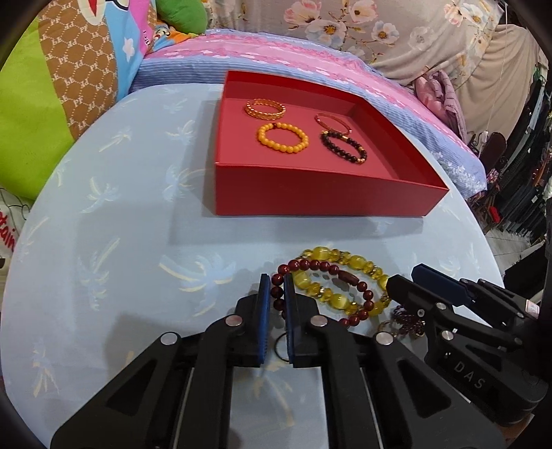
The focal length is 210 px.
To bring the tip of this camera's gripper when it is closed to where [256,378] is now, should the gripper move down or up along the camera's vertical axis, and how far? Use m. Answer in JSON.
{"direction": "down", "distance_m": 0.054}

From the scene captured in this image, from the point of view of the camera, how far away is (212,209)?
16.0cm

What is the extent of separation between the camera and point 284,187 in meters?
0.140

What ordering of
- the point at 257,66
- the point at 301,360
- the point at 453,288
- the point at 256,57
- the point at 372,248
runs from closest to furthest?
1. the point at 301,360
2. the point at 453,288
3. the point at 372,248
4. the point at 257,66
5. the point at 256,57

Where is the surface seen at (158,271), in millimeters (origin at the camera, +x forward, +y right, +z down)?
(121, -77, 31)

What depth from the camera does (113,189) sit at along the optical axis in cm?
14.7

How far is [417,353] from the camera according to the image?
0.120 m

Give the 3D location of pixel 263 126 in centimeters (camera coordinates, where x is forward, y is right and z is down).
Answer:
(23.6, -1.6, -11.7)

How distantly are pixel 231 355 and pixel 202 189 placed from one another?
13.7 cm

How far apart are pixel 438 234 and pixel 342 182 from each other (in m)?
0.175

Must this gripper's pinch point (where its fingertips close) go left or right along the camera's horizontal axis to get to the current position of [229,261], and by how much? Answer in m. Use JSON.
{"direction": "left", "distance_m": 0.031}

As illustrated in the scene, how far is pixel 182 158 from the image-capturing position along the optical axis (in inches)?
7.34

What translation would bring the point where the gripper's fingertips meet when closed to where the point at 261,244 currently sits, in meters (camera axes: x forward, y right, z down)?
(0.021, -0.010, -0.020)

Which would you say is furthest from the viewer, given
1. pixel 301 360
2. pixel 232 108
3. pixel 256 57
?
pixel 256 57

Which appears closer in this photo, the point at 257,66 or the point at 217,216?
the point at 217,216

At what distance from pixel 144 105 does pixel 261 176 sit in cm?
27.4

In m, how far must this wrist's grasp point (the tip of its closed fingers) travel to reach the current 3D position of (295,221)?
0.056

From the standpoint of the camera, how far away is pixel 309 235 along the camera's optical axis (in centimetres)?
16.6

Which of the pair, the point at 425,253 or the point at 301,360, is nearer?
the point at 301,360

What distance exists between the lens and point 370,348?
64 millimetres

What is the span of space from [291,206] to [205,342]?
0.116m

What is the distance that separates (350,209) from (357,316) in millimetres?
91

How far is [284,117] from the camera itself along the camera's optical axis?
27.8 cm

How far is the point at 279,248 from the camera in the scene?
5.99 inches

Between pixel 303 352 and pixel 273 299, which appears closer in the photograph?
pixel 303 352

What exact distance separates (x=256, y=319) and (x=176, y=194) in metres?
0.126

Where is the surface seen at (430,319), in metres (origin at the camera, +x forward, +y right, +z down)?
(0.086, 0.086, 0.053)
